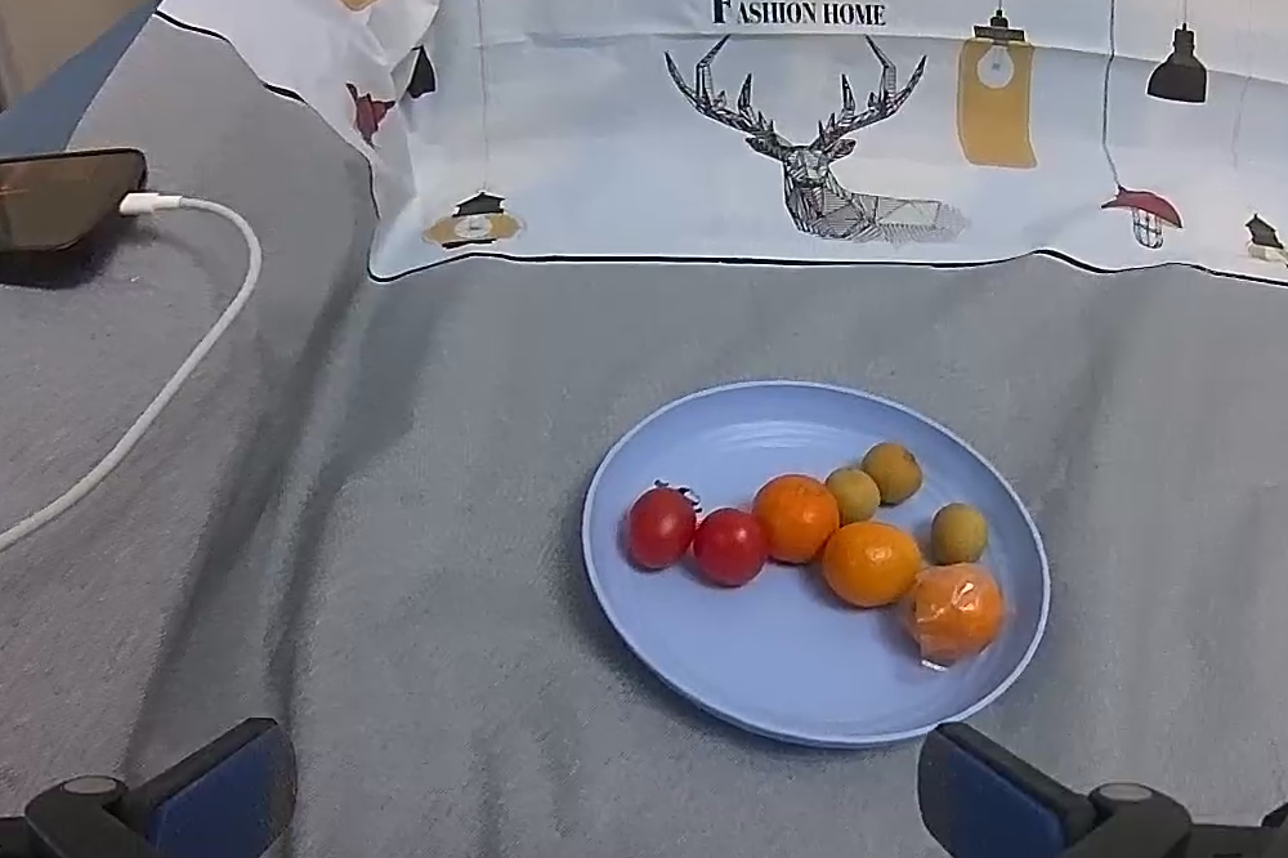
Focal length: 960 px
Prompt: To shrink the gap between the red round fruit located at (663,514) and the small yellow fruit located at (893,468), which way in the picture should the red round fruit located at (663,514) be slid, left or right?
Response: Right.

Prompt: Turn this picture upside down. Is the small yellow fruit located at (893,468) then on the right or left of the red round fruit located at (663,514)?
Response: Left.

